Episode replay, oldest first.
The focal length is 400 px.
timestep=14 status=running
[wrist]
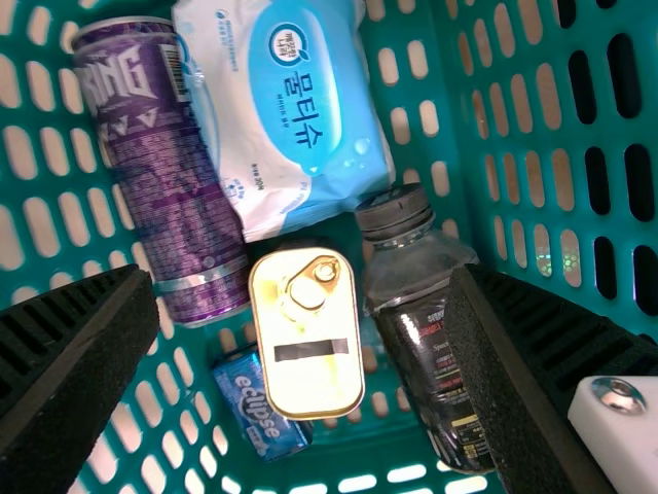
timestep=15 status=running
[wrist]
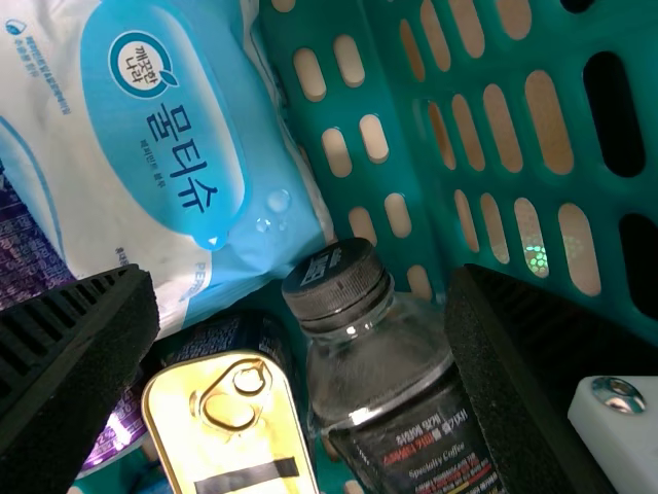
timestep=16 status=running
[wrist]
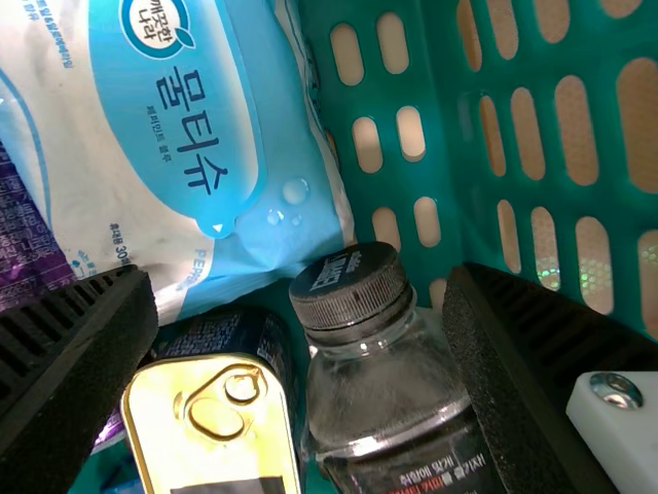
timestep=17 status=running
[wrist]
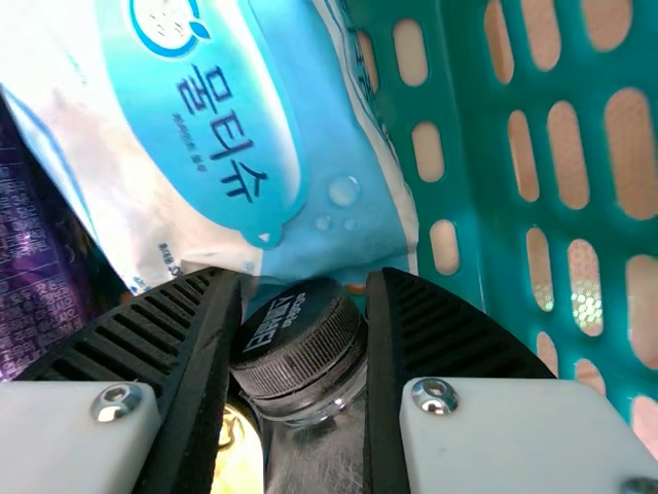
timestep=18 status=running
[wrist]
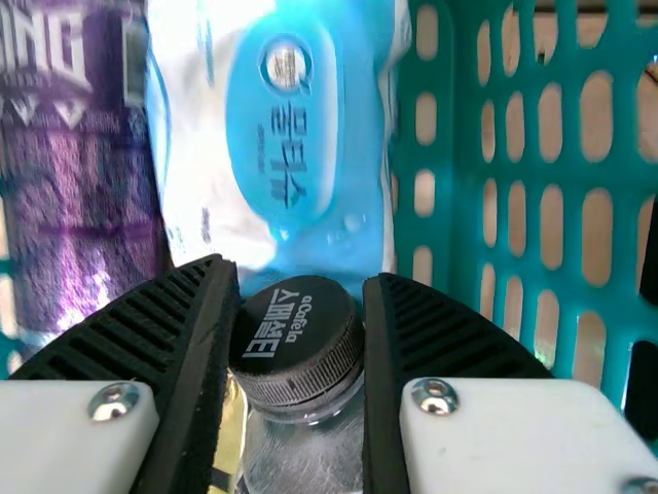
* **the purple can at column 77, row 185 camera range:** 14.1 cm
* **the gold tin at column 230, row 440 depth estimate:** 16.8 cm
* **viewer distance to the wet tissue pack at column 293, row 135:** 15.4 cm
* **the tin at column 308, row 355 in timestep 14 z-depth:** 22.8 cm
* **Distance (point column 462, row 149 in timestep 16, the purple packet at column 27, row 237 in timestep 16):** 15.3 cm
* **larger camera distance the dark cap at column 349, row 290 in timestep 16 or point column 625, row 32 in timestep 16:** the dark cap at column 349, row 290 in timestep 16
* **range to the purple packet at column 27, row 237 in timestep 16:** 12.4 cm
